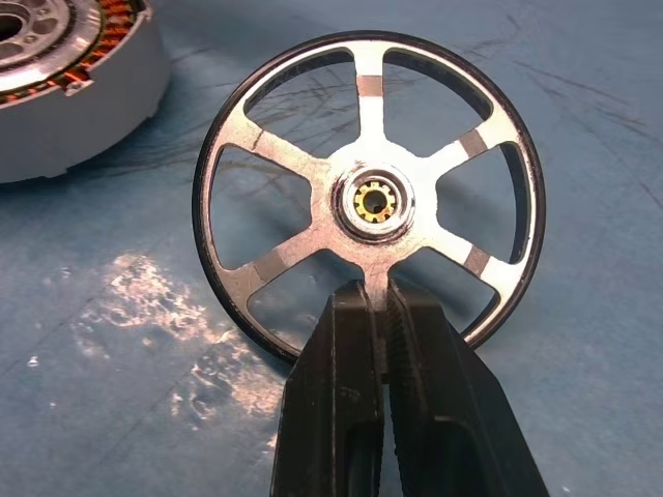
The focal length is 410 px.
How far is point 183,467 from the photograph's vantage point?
103 millimetres

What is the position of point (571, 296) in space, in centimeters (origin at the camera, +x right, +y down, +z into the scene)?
(7.6, 1.5, 12.7)

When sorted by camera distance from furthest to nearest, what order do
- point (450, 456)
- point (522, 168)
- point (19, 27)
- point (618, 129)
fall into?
point (618, 129), point (19, 27), point (522, 168), point (450, 456)

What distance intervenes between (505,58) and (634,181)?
7.4 cm

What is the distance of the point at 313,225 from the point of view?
0.097m

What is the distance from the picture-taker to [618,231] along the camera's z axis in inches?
5.46

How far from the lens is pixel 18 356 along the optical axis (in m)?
0.111

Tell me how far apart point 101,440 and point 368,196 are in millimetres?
93

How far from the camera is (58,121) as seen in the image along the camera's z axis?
0.116m

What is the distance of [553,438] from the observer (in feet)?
0.353

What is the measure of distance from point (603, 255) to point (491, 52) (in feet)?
0.333

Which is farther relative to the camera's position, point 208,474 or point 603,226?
point 603,226

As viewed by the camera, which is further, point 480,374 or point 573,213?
point 573,213

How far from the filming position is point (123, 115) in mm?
130

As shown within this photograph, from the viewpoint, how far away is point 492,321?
0.322 feet

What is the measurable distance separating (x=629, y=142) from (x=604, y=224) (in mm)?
47

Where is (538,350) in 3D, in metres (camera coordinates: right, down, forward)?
(0.061, 0.030, 0.118)

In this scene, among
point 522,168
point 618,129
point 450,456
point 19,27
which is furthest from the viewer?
point 618,129

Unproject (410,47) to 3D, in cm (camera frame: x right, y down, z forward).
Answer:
(2.0, -4.8, 9.7)

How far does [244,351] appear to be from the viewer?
11.4 centimetres

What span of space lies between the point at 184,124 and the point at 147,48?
0.029 meters

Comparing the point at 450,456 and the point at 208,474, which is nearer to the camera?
the point at 450,456
